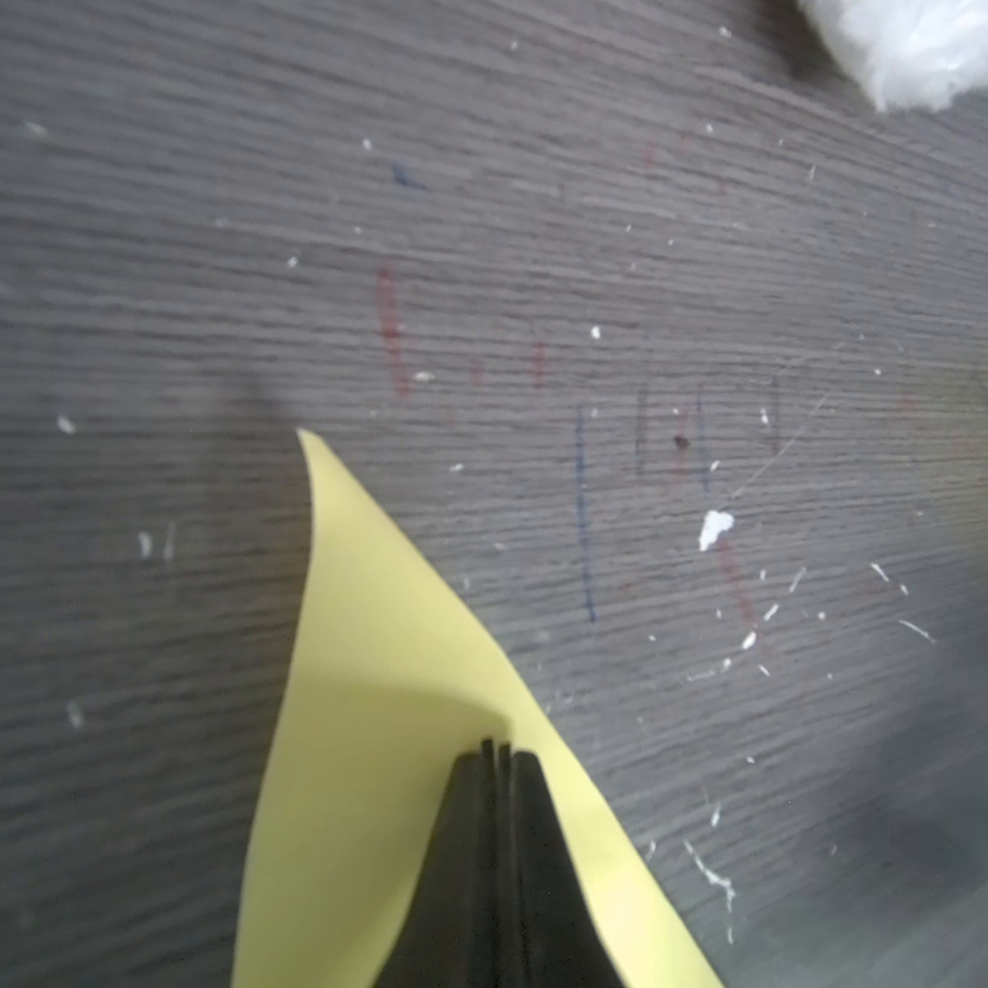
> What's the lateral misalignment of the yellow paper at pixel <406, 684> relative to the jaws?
Maybe 0.5 in to the left.
